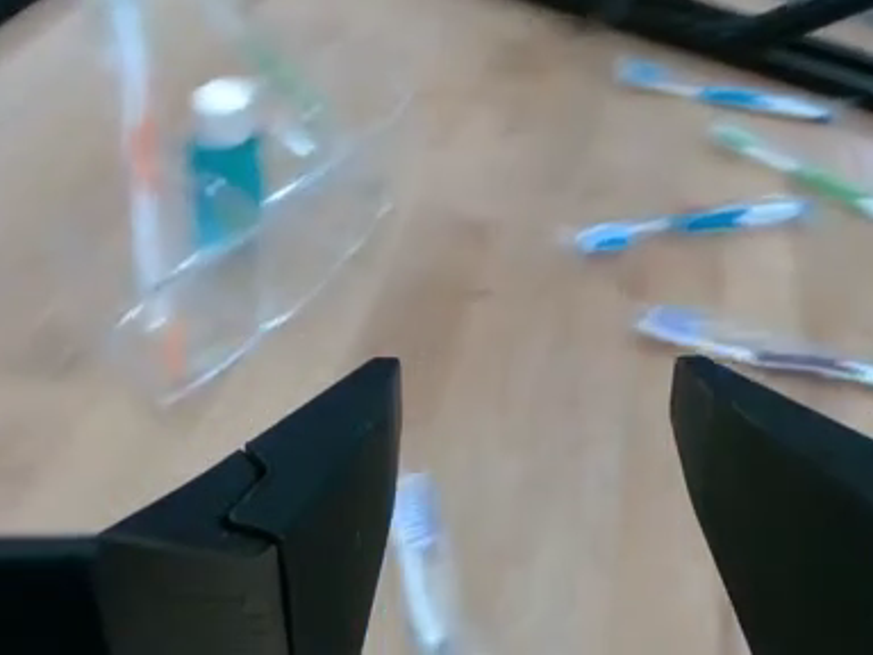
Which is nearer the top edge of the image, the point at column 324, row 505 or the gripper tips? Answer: The gripper tips are nearer the top of the image than the point at column 324, row 505.
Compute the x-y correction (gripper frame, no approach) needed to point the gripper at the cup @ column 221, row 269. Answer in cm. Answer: The alignment correction needed for the cup @ column 221, row 269 in gripper coordinates is 13 cm to the left and 8 cm down.
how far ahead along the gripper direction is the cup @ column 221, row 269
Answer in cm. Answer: The gripper's remaining advance to be level with the cup @ column 221, row 269 is 25 cm.
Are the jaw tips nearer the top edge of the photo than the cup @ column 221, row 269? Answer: No.
